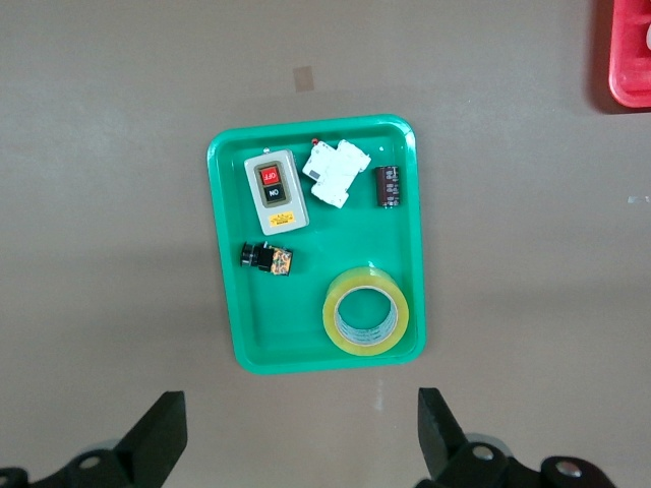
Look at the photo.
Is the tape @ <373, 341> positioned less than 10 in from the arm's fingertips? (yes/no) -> no
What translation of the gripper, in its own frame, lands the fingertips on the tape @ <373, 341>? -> The fingertips will meet the tape @ <373, 341> after a gripper-frame move of 7.0 cm to the right, 9.3 cm down and 35.4 cm forward.
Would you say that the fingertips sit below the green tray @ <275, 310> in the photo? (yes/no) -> Yes.
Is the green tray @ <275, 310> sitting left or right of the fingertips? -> That's left.
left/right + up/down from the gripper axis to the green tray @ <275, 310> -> Shift 6.6 cm to the left and 6.1 cm down.
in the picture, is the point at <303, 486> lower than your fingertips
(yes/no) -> Yes.
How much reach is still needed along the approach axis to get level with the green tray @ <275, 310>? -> 39.2 cm ahead.
